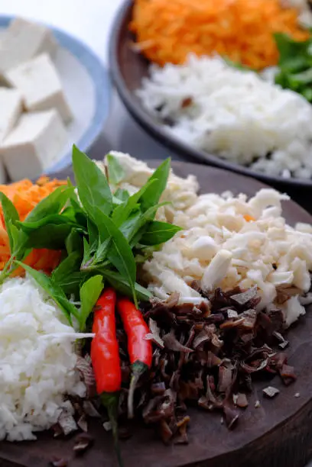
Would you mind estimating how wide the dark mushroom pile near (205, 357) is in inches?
about 3.4 in
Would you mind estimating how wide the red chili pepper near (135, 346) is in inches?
about 0.4 in
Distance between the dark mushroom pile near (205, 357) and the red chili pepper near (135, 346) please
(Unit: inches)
about 1.3 in
